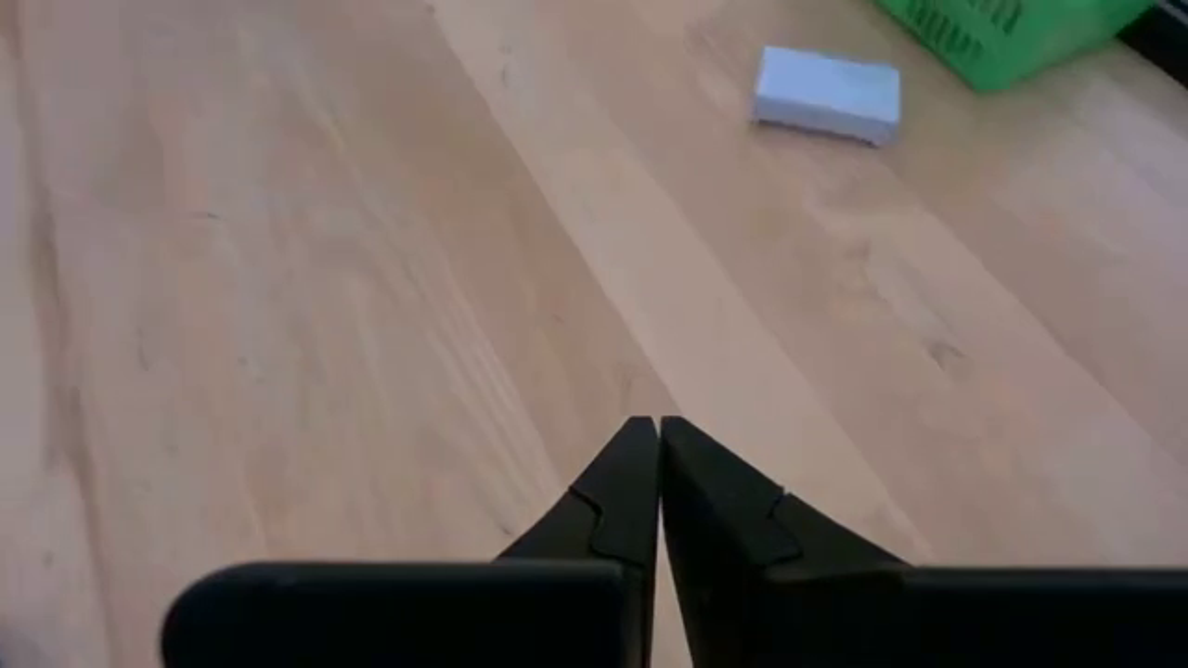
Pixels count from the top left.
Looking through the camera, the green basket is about twenty-six centimetres away.
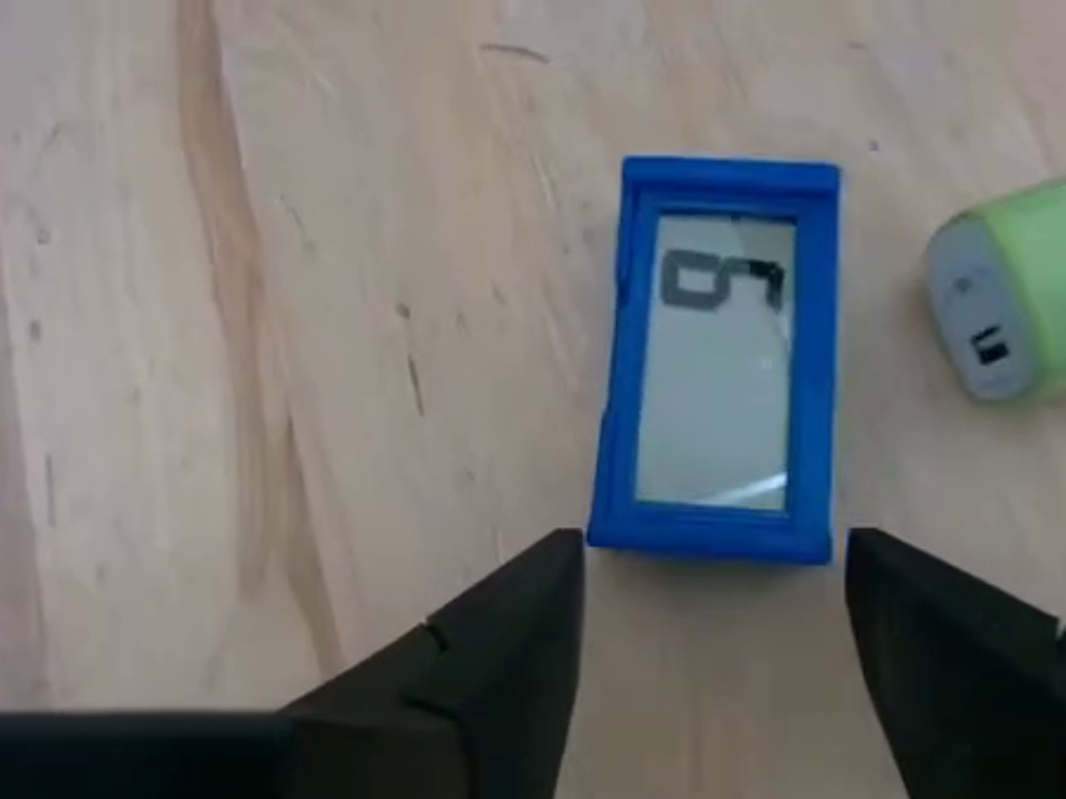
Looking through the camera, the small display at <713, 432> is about twelve centimetres away.
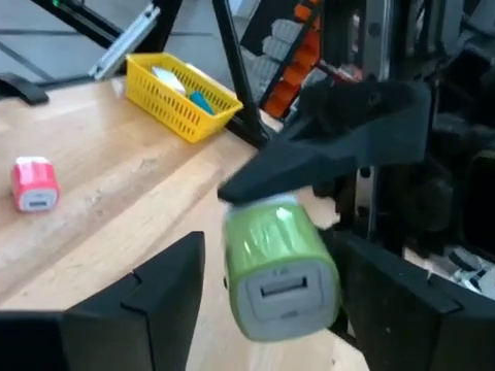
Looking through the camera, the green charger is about nine centimetres away.
